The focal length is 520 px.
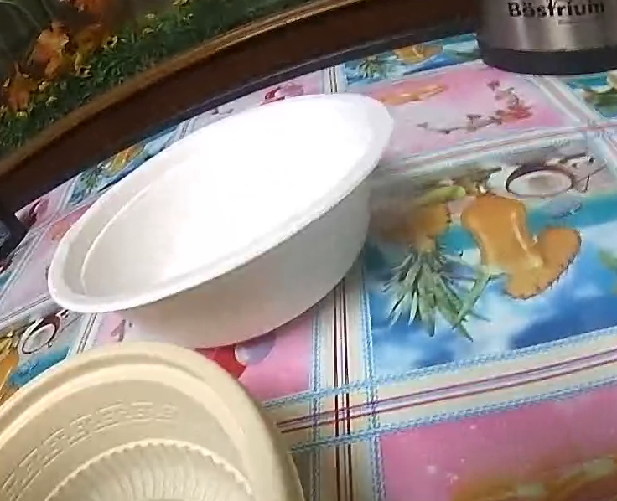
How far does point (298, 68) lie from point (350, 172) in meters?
0.38

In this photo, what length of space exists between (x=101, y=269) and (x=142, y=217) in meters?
0.04

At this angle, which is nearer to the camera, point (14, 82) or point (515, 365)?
point (515, 365)

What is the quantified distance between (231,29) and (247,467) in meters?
1.17

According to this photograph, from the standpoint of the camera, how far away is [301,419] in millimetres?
162

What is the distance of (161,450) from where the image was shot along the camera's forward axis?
0.15 metres

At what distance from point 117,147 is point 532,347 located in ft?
1.65

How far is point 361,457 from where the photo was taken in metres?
0.14

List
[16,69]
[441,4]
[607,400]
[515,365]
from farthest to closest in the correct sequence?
[16,69] > [441,4] > [515,365] > [607,400]

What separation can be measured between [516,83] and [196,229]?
0.762 feet

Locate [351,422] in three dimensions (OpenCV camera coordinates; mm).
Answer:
(13, 53, 154)

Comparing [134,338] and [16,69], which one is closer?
[134,338]

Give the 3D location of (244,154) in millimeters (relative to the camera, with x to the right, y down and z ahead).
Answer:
(-33, -50, 262)

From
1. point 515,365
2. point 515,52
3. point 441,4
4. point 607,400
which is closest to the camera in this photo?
point 607,400

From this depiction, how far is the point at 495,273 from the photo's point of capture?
7.25 inches

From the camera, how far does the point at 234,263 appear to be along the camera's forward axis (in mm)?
145

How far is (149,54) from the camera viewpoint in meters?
1.15

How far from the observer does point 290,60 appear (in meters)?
1.10

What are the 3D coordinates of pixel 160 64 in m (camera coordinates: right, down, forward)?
(-0.345, -0.452, 1.132)

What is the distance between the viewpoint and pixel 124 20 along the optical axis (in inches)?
43.77

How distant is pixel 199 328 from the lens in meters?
0.18

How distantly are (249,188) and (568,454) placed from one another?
0.19 metres
